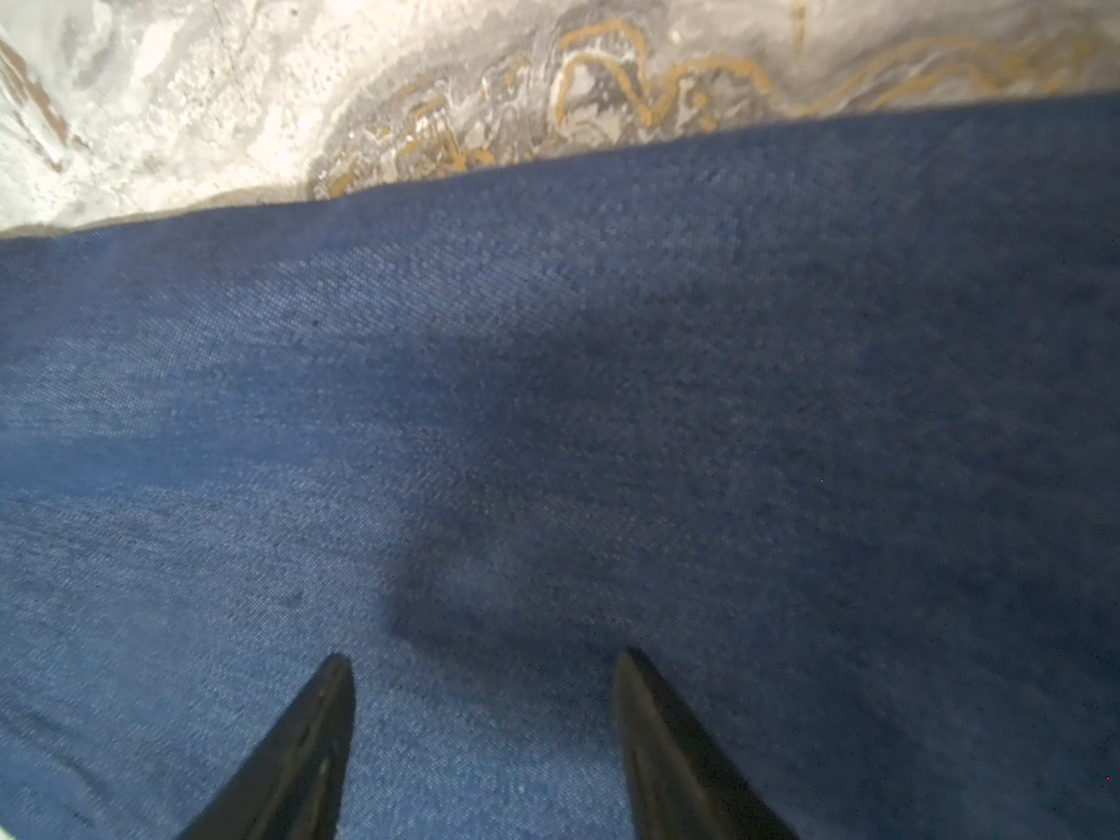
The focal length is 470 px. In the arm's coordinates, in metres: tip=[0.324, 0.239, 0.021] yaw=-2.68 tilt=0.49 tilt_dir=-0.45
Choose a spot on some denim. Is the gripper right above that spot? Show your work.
Denim: at (759, 405)
Spot straight below the gripper: (501, 662)
Gap right in the picture ≈ 0.047 m
Gap up in the picture ≈ 0.052 m
Picture right, in the arm's axes = (cos(yaw), sin(yaw)) = (cos(-2.68), sin(-2.68)) = (-0.895, -0.445)
Picture up, in the arm's axes = (-sin(yaw), cos(yaw)) = (0.445, -0.895)
Move = gap right · picture right + gap up · picture up = 0.047 · (-0.895, -0.445) + 0.052 · (0.445, -0.895) = (-0.019, -0.067) m
Goal = tip + move = (0.324, 0.239) + (-0.019, -0.067) = (0.305, 0.172) m
Distance to move = √((-0.019)² + (-0.067)²) = 0.070 m
Lined up (within 0.02 m)? 0.070 ≥ 0.02, so no
